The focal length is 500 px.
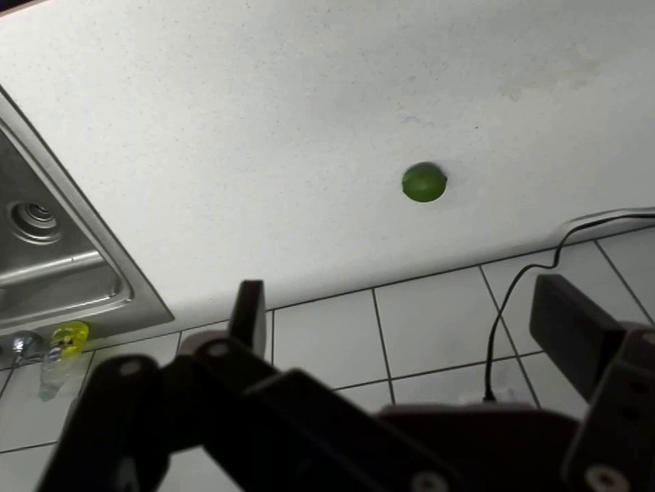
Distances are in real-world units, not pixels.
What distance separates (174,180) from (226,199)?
87 mm

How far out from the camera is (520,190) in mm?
817

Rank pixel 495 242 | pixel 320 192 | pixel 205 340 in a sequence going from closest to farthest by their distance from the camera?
1. pixel 205 340
2. pixel 320 192
3. pixel 495 242

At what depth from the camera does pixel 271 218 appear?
2.727 feet

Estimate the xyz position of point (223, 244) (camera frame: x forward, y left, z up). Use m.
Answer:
(0.866, 0.182, 0.003)

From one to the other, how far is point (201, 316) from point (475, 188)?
1.862ft

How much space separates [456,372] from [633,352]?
2.274 feet

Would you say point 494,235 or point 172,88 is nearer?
point 172,88

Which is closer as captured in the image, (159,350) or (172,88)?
(172,88)

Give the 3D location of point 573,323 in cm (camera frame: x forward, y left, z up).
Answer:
(13.9, -6.6, -2.1)

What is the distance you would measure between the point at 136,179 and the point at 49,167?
0.429ft

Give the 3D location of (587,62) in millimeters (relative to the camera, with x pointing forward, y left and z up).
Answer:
(679, -342, 242)

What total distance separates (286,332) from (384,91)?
0.463 meters

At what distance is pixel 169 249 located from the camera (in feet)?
2.849

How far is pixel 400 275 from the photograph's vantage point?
93.6 centimetres

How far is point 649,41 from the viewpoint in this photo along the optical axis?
66.3cm

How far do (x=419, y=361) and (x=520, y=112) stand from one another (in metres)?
0.402

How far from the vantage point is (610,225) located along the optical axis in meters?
0.872

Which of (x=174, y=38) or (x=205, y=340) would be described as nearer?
(x=205, y=340)

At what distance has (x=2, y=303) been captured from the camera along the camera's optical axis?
96.5 centimetres

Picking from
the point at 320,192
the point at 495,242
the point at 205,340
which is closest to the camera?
the point at 205,340

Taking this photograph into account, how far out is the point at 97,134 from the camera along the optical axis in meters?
0.716

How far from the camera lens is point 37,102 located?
2.233 feet
